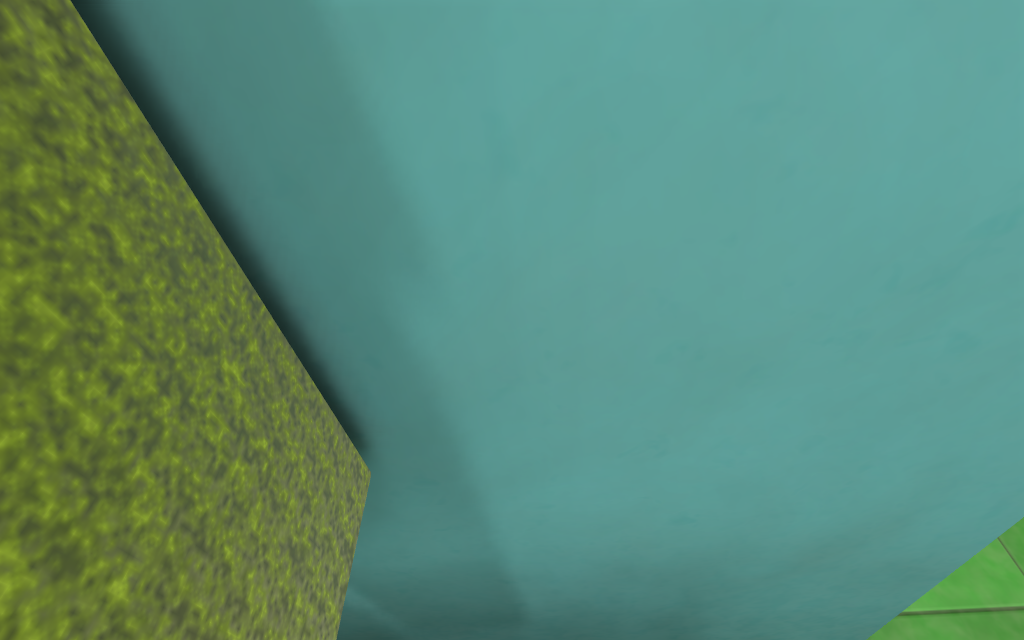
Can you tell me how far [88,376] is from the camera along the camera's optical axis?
225 millimetres

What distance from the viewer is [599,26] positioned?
281 millimetres

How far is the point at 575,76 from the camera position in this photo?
299mm

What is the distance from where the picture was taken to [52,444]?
20.6cm

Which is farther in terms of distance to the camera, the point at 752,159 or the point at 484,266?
the point at 484,266

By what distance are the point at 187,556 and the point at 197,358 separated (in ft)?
0.355

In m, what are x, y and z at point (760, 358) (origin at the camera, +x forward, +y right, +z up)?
(0.476, 0.236, -0.037)

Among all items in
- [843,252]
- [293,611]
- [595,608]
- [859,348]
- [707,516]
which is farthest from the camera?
[595,608]

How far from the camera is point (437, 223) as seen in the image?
14.53 inches

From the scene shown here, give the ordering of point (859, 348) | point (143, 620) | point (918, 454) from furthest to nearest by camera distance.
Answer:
point (918, 454) > point (859, 348) > point (143, 620)

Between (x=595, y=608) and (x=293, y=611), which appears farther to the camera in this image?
(x=595, y=608)

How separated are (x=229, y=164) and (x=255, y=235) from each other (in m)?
0.057

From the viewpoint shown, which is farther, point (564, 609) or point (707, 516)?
point (564, 609)

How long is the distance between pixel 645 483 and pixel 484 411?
254 millimetres

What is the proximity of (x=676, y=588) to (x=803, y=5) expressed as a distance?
924mm

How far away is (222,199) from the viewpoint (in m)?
0.354

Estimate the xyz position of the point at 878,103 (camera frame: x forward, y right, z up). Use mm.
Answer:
(312, 228, 135)

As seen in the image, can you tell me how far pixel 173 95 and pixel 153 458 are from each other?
21.4 centimetres

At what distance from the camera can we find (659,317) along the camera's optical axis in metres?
0.437

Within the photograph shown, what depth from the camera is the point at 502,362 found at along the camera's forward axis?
47.6 centimetres

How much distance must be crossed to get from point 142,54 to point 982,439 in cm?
85.7

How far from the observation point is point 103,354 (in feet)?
0.765

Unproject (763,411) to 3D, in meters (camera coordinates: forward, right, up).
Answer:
(0.535, 0.268, -0.098)
